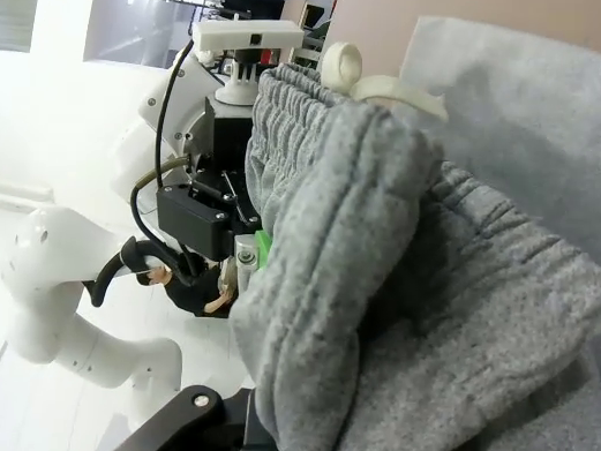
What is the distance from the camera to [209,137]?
0.288m

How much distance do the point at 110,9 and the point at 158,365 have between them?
13.566 ft

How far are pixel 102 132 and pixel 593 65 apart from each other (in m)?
4.271

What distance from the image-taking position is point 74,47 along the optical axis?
336.3 cm

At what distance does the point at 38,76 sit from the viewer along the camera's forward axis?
11.207ft

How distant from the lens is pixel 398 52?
0.361m

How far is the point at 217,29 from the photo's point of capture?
26.0cm

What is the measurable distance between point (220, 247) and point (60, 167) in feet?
14.591

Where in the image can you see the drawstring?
[389, 88]

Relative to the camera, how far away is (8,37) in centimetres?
334.0

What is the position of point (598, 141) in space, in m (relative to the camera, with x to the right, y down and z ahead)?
(0.120, -0.035, 0.137)

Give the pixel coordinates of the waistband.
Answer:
[337, 239]

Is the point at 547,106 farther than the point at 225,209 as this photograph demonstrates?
No

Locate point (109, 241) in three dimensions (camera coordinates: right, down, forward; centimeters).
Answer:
(-25.7, 2.1, 52.3)

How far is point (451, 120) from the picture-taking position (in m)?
0.255

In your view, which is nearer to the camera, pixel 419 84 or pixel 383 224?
pixel 383 224

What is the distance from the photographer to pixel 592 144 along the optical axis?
0.458 ft

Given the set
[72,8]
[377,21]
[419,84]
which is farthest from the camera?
[72,8]

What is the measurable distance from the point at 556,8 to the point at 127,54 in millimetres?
5200
